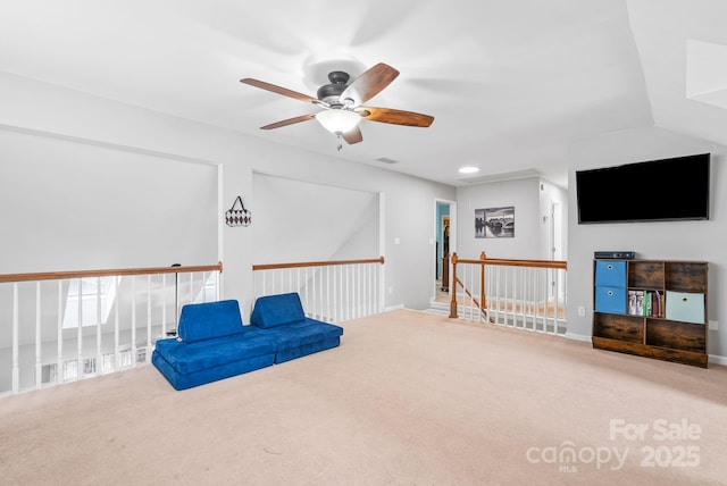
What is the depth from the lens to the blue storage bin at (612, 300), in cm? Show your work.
Opposite edges: (594, 300), (626, 300)
Real span across the view ~ 34.8 cm
Span in the image = 626 - 594 = 32 px
Focal length ~ 330 px
Distance from the camera = focal length * real span / span in the image = 330 * 34.8 / 32 = 358.9 cm
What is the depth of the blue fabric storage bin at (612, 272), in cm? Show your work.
Opposite edges: (594, 274), (626, 274)
Real span across the view ~ 34.8 cm
Span in the image = 626 - 594 = 32 px
Distance from the camera = focal length * real span / span in the image = 330 * 34.8 / 32 = 358.9 cm
